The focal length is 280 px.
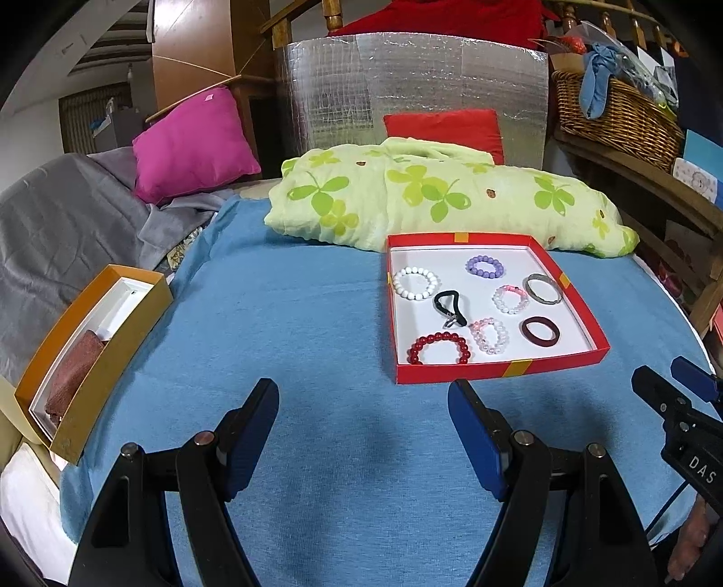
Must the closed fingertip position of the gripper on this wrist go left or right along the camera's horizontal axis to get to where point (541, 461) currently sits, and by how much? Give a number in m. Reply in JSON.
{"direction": "right", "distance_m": 0.050}

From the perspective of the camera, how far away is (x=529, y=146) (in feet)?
2.531

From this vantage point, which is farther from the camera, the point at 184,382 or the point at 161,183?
the point at 161,183

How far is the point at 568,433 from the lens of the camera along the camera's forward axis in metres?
0.195

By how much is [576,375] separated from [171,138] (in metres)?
1.022

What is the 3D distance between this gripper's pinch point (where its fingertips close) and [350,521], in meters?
0.142

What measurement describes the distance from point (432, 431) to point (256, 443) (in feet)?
0.614

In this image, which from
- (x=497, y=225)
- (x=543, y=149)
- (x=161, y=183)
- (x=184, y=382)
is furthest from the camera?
(x=543, y=149)

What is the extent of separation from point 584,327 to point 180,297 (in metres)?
0.640

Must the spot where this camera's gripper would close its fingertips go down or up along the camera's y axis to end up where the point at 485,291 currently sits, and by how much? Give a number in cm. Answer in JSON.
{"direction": "up", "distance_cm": 6.0}

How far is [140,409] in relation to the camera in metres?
0.254

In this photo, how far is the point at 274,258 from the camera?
19.27 inches

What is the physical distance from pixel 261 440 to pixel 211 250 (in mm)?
559

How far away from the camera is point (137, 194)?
1.728ft

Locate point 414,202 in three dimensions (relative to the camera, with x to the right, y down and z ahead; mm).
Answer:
(92, -186, 452)

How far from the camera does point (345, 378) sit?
281 millimetres

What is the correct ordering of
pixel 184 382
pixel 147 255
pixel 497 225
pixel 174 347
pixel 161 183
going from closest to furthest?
pixel 184 382, pixel 174 347, pixel 497 225, pixel 147 255, pixel 161 183

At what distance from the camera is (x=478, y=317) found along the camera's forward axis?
1.050 ft

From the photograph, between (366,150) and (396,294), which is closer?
(396,294)

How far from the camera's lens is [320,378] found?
0.929 ft

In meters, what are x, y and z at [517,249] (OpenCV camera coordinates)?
(0.278, -0.107, 0.430)

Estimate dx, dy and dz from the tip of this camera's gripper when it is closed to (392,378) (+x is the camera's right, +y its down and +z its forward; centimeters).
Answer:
(3.2, 3.5, 14.6)

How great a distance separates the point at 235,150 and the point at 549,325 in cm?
81.9

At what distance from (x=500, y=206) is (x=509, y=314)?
0.737 feet

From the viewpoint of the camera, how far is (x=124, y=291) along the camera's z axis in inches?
15.73

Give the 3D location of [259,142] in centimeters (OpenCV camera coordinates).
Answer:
(-36.6, -59.9, 81.4)

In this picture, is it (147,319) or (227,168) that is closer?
(147,319)
